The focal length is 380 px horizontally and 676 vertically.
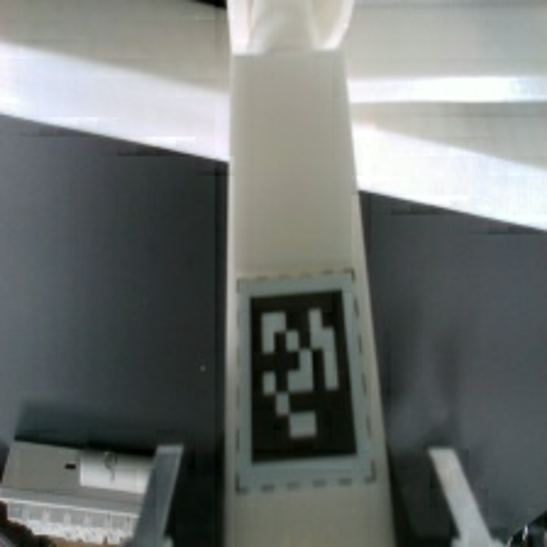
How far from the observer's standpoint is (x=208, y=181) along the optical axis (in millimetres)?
216

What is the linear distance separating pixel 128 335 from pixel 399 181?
213mm

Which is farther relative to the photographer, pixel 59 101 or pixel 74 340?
pixel 74 340

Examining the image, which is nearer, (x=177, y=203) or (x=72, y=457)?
(x=177, y=203)

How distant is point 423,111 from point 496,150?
3.2 centimetres

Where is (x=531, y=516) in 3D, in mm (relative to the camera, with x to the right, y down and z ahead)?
(316, 173, 480)

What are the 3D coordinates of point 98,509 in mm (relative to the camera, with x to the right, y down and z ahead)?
(-182, 137, 394)

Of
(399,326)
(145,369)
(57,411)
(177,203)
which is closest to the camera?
(177,203)

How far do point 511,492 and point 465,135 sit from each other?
0.378 metres

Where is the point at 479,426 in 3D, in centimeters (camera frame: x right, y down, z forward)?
(18.6, 8.1, 35.6)

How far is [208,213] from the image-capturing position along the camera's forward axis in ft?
0.747

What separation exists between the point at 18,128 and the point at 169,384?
16.5cm

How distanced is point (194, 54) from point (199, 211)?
0.270ft

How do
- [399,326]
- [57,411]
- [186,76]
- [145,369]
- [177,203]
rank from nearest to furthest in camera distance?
[186,76] → [177,203] → [399,326] → [145,369] → [57,411]

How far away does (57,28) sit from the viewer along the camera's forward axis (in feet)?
0.472

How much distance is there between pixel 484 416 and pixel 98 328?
327mm

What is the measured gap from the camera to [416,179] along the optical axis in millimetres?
165

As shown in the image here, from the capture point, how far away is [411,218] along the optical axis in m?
0.227

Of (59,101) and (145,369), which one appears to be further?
(145,369)

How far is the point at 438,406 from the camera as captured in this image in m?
0.339

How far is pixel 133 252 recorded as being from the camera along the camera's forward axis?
0.806ft

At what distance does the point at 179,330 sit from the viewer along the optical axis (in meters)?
0.288

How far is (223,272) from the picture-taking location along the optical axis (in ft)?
0.832
